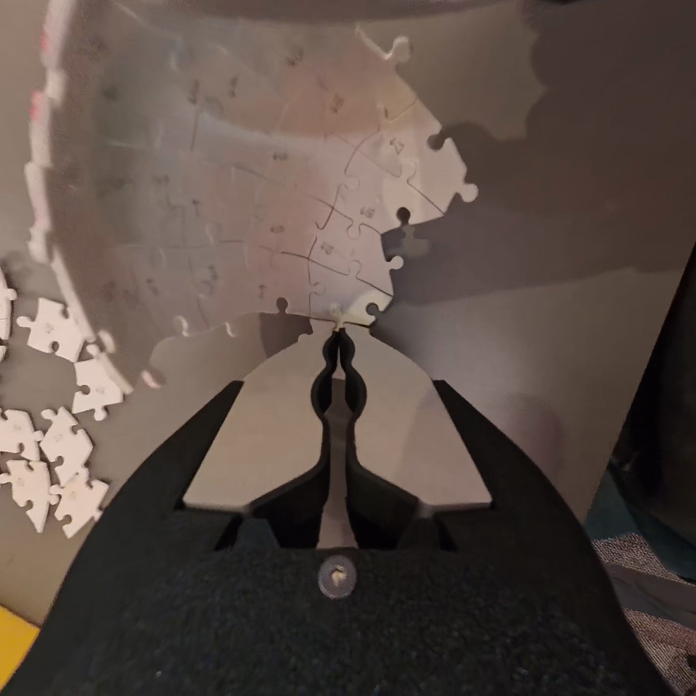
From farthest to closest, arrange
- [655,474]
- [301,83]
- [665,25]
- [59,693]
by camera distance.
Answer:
[655,474], [665,25], [301,83], [59,693]

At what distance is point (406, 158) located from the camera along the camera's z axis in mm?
119

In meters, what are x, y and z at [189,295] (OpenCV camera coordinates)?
(-0.054, -0.017, 0.107)

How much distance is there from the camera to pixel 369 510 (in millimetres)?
73

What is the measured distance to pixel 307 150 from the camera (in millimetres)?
112

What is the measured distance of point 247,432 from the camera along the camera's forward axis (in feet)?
0.254

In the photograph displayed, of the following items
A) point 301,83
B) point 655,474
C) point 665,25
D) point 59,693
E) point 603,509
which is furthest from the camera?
point 603,509

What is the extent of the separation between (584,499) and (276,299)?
0.550ft

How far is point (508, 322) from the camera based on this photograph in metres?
0.142

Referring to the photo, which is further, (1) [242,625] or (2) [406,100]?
(2) [406,100]

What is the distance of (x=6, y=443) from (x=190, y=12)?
0.226m

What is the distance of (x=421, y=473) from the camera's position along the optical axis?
69mm

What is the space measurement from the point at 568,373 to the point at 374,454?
0.379 feet

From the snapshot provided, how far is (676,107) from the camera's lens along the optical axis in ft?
0.415

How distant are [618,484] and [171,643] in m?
0.260

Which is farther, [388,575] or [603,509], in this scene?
[603,509]

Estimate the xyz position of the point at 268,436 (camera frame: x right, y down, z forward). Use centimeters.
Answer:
(-1.9, 2.1, 7.7)

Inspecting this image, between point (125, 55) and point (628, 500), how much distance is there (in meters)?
0.305

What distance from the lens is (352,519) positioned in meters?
0.161

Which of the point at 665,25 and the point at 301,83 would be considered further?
the point at 665,25

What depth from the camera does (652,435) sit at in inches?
6.09

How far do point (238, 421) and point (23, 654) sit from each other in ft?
0.788

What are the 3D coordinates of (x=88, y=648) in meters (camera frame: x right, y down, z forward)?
(-0.034, 0.040, 0.041)
